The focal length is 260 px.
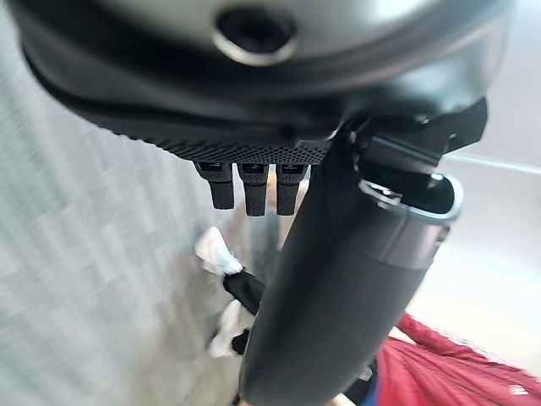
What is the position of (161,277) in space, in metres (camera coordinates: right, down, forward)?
(-0.463, 0.247, 0.977)

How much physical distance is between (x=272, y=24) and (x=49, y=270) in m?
0.84

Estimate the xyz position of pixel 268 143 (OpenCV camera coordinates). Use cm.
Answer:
(-0.4, -1.9, 6.9)

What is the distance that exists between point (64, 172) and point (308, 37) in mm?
763

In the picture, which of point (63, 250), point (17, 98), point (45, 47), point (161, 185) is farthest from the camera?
point (161, 185)

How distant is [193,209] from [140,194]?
0.24m

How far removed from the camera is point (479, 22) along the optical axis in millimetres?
51

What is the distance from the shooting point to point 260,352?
8.9 cm

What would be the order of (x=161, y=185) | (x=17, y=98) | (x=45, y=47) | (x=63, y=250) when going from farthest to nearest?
(x=161, y=185) → (x=63, y=250) → (x=17, y=98) → (x=45, y=47)

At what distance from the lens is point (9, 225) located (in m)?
0.54

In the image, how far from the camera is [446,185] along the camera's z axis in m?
0.06

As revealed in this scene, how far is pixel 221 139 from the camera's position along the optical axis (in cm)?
6.9

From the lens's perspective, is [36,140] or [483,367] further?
[483,367]

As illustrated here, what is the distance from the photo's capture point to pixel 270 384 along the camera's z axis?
0.09m

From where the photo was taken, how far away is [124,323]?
0.89 meters

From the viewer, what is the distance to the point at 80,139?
0.61 m

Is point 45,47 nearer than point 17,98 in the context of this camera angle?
Yes

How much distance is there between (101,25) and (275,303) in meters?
0.08

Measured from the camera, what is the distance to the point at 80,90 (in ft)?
0.19

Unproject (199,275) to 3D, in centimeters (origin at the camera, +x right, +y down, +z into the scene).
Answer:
(-38.5, 28.7, 117.9)

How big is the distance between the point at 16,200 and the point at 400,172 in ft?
2.50

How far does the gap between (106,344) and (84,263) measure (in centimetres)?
33.0

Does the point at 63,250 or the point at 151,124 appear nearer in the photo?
the point at 151,124
